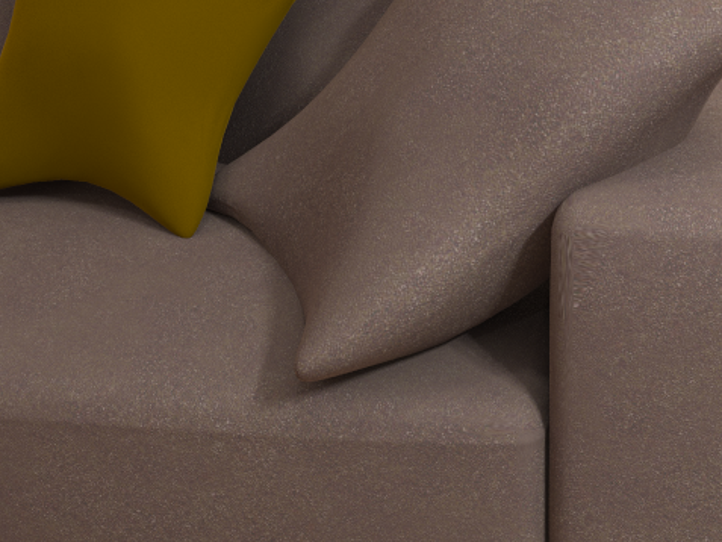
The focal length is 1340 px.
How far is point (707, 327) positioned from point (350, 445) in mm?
384

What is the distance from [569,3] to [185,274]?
1.96 feet

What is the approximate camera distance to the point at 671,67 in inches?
51.1

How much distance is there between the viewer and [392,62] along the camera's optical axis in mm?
1562

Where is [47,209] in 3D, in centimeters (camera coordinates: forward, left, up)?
(198, 45, 9)

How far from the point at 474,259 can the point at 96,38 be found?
74cm

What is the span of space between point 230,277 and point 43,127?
451 millimetres

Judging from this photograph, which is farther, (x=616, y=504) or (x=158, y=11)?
(x=158, y=11)

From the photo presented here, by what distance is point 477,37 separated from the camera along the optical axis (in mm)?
1432

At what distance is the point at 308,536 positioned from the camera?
1448 mm

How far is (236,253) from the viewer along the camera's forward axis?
173cm

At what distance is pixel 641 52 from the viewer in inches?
51.1

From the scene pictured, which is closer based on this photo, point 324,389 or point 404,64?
point 324,389

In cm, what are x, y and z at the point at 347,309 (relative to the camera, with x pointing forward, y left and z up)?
(134, 1, -4)

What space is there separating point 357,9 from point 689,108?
2.23ft

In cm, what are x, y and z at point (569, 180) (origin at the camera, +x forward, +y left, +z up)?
(133, -21, 9)

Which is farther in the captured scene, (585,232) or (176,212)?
(176,212)

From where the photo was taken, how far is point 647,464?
1.34 m

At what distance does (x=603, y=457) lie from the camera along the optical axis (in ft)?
4.43

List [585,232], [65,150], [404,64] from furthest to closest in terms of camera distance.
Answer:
[65,150]
[404,64]
[585,232]

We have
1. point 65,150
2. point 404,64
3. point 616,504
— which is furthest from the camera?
point 65,150

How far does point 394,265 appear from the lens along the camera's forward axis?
134 centimetres

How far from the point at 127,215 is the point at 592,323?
0.82m
